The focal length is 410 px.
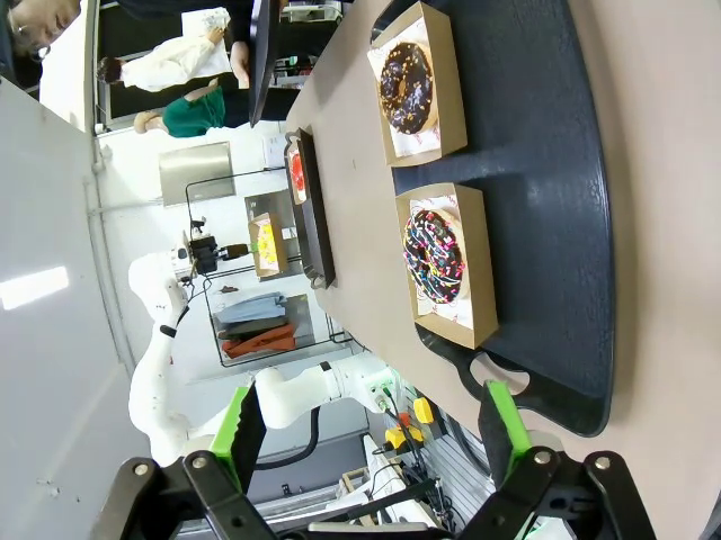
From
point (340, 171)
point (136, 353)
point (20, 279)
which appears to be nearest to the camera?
point (340, 171)

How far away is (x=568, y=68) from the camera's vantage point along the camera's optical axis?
21.4 centimetres

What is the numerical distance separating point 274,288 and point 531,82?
4.321 meters

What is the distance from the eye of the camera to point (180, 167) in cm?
399.9

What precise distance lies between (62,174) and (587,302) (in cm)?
396.9

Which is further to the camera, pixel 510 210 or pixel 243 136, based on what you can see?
pixel 243 136

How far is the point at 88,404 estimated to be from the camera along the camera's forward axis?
2683 millimetres

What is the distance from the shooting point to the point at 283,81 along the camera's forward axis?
296.4 centimetres

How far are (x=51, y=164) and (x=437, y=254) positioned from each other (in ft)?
11.907

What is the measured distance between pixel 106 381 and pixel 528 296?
155.42 inches

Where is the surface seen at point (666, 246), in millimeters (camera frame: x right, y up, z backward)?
(168, 18, -185)

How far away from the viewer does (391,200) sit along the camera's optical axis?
54.3 cm

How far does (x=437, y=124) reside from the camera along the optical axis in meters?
0.335

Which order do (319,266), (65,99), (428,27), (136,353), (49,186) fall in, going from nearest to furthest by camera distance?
(428,27)
(319,266)
(49,186)
(65,99)
(136,353)

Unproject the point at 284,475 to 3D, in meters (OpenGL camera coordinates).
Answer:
(-0.982, -2.371, -4.490)

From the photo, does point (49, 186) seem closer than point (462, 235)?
No

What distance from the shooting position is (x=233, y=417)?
0.111 meters

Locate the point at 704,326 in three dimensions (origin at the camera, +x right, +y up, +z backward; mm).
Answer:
(184, -26, -166)

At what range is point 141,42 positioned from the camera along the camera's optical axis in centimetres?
332.6

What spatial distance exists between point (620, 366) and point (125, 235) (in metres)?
4.592

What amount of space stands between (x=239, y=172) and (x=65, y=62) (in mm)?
2350

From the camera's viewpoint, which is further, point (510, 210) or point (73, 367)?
point (73, 367)

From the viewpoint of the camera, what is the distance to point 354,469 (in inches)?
184.11
